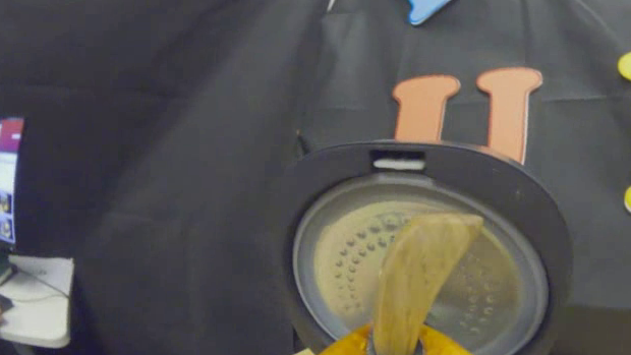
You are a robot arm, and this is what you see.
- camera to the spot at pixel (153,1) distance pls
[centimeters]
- approx. 89 cm
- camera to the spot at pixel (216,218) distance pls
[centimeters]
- approx. 82 cm
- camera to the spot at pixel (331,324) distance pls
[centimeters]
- approx. 19 cm
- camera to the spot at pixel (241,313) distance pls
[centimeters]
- approx. 81 cm
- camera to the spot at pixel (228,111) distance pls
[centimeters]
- approx. 84 cm
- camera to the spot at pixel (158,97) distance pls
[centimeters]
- approx. 86 cm
